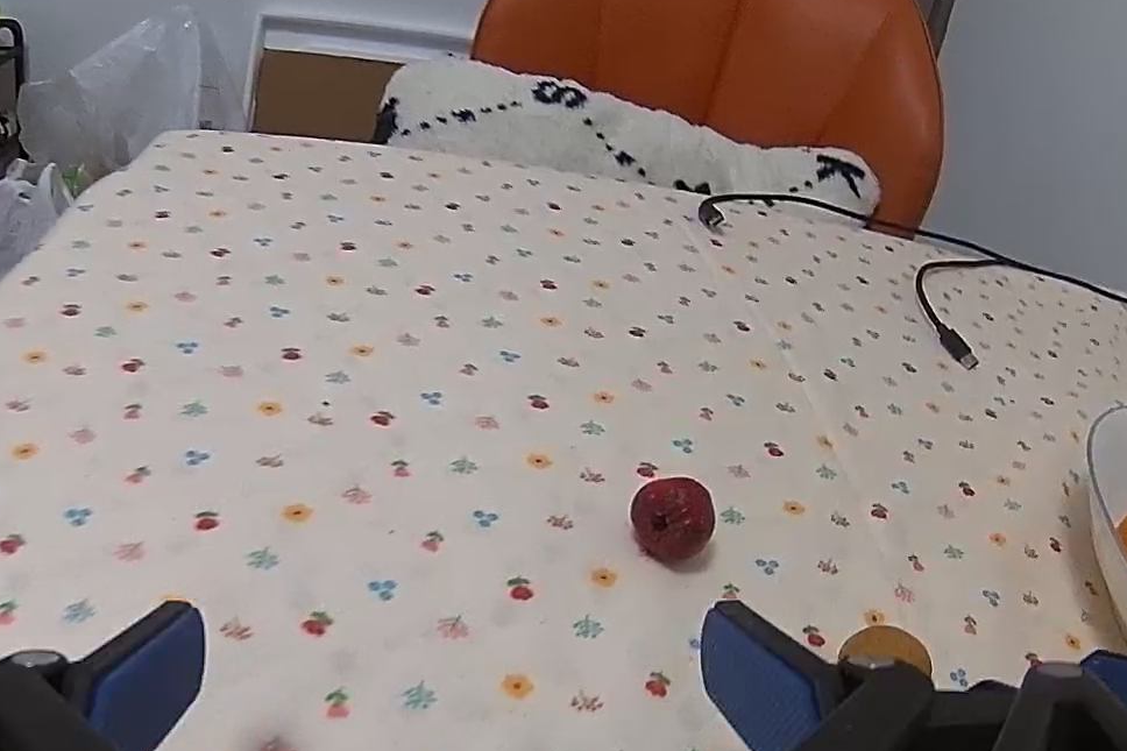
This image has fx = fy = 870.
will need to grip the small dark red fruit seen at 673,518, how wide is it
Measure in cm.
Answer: ~2.5 centimetres
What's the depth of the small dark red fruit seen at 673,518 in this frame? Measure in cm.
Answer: ~23.8 centimetres
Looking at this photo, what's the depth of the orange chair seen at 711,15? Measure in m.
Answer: ~0.789 metres
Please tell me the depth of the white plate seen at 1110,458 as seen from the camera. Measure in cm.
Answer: ~27.9 centimetres
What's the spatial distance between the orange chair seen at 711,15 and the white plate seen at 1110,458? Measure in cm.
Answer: ~66.0 centimetres
